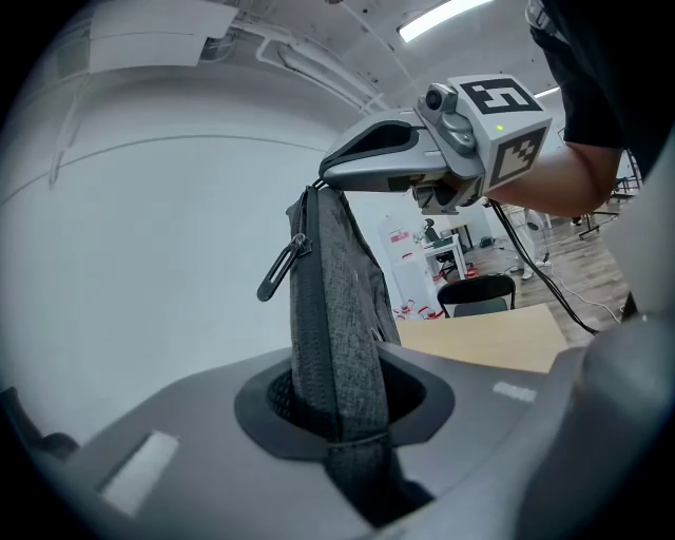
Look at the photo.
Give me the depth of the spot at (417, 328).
Roughly 56.7 cm from the viewpoint.
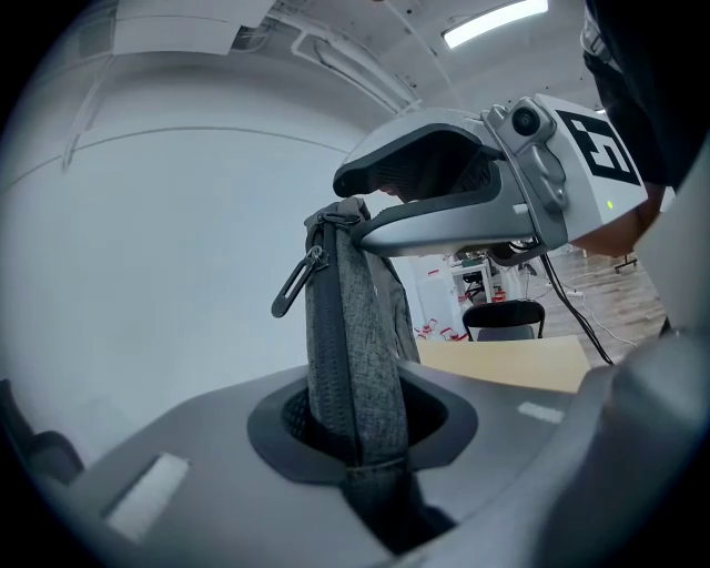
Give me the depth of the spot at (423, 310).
Roughly 155.8 cm from the viewpoint.
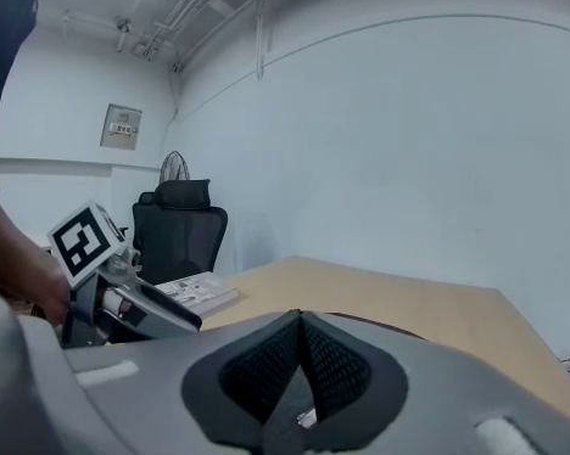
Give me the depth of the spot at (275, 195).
Roughly 109.1 cm from the viewpoint.
